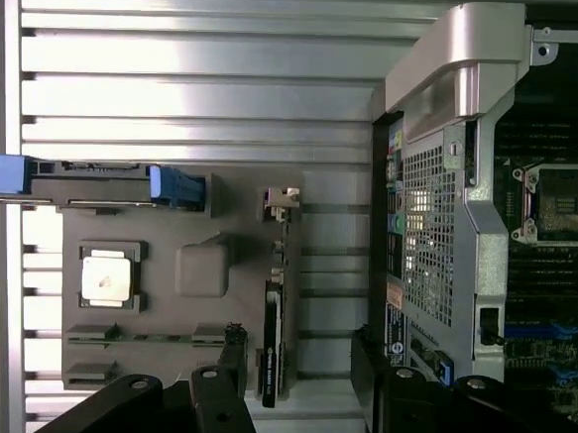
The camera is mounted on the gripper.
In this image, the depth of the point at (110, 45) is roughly three hundred sixty millimetres.
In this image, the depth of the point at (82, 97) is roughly three hundred sixty millimetres.
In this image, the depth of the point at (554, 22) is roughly two hundred three millimetres.
